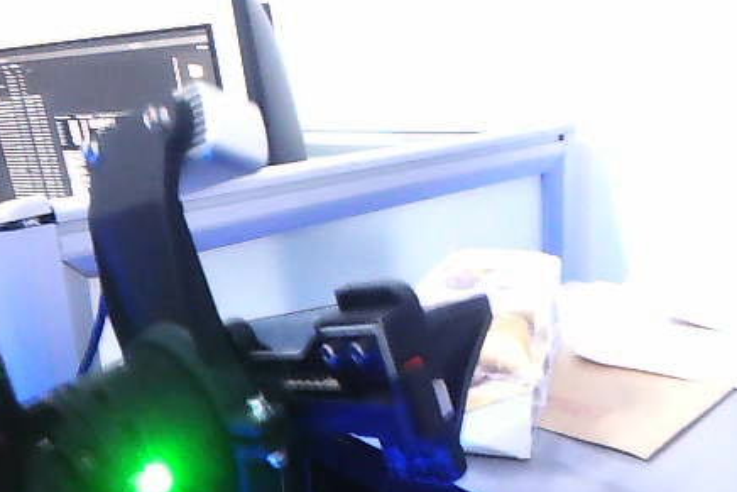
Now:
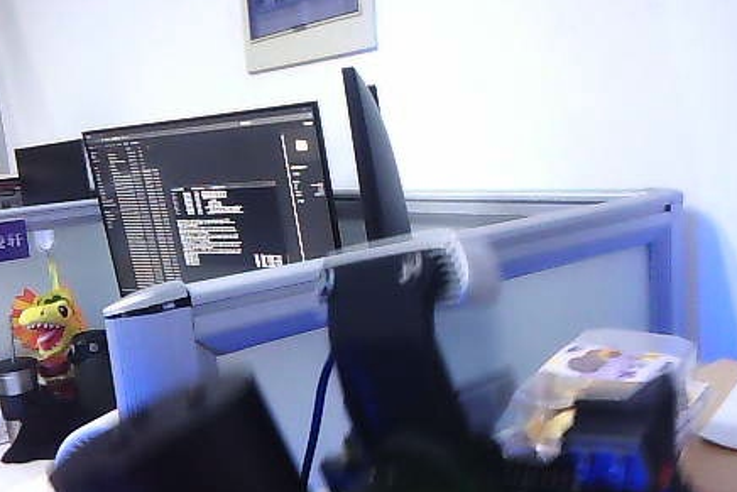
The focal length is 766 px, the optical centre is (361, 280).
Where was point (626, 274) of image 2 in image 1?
[517, 204]
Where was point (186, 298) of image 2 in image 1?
[50, 214]
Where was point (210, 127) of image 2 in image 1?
[96, 50]
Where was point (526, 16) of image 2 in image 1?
out of view
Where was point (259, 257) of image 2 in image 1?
hidden
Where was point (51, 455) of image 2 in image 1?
out of view
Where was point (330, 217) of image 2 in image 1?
hidden
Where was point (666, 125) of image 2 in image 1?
[563, 56]
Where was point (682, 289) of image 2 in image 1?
[573, 220]
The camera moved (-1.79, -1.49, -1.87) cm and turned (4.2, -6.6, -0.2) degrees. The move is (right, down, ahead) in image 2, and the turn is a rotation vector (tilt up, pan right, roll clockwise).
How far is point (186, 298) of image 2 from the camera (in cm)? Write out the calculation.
In image 1: (50, 214)
Lens distortion: small
Corrected for the turn = (50, 214) rotated by (-4.2, 6.6, 0.2) degrees = (150, 271)
Shift in x = 150 - 186 = -36 px
Pixels from centre = 150 - 361 = -211 px
Depth = (focal length * move right - pixels from centre * move ahead) / shift = (766 * (-1.79) - (-211) * (-1.87)) / (-36) = (-1371.14 - 394.57) / (-36) = -1765.71 / (-36) = 49.0 cm
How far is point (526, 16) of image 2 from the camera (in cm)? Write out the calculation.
In image 1: out of view, so can't triangulate
Depth ≈ 102.9 cm
